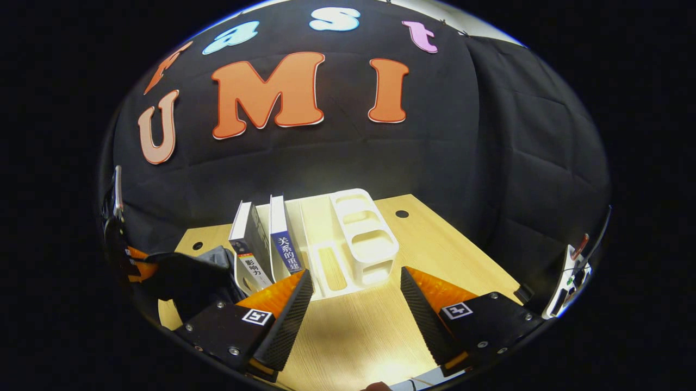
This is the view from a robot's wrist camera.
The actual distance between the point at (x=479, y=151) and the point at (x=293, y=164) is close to 88.5 cm.
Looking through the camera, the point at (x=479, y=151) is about 68.6 cm away.
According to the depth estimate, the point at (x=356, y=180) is 65.1 cm from the camera.
